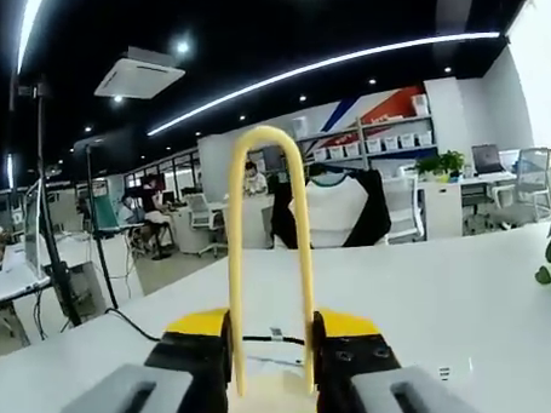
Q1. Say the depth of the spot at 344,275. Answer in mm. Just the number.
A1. 621

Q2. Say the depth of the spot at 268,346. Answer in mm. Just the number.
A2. 374

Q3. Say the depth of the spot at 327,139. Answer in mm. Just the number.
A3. 4855

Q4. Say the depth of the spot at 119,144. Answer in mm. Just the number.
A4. 1627

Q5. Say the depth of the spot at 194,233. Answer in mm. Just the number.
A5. 3921

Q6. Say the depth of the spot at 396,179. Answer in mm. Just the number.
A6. 2047

